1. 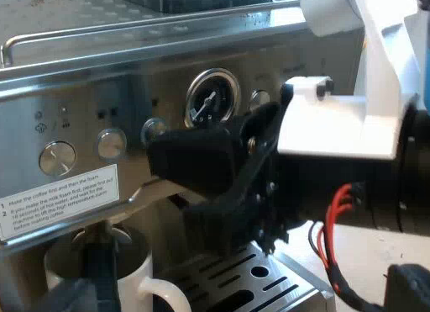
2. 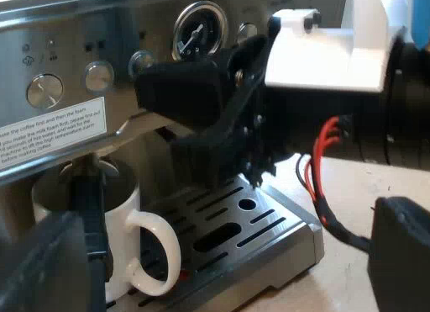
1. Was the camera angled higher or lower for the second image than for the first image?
lower
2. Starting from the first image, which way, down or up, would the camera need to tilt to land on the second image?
down
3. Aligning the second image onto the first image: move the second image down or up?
down
